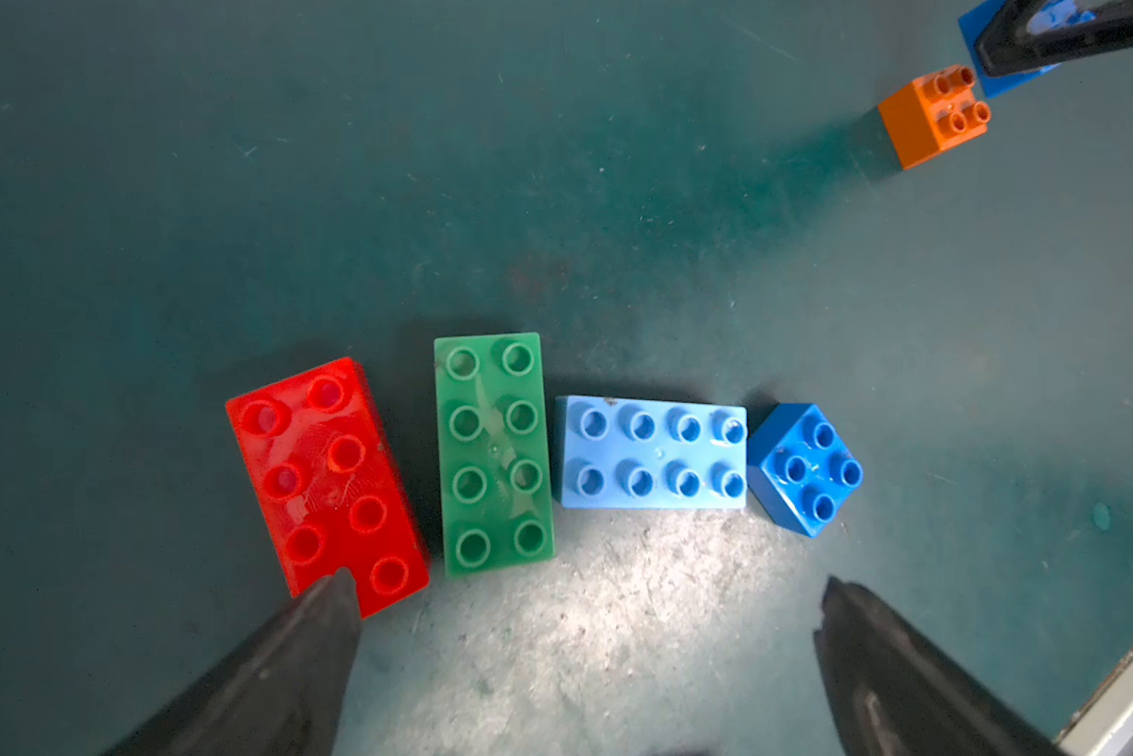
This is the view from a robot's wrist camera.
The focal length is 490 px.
To back away from the red brick at pixel (327, 482), should the gripper move toward the right or left side of the image? -> Right
Reading the objects left to right like words in a sentence, does the light blue brick at pixel (653, 452) come before or after the red brick at pixel (327, 482)? -> After
If you number the objects in this photo along a horizontal line so that the dark blue square brick at pixel (804, 467) gets a larger number than the green brick at pixel (493, 452), do you start counting from the right or left? -> Left
